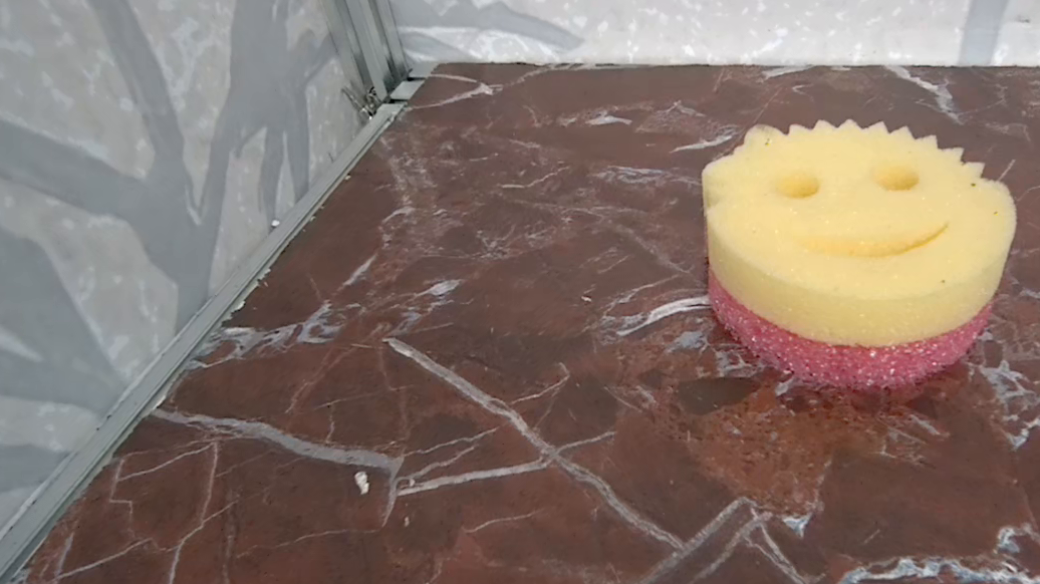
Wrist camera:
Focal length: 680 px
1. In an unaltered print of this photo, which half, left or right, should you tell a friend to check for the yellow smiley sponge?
Right
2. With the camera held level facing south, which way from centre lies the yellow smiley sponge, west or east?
West
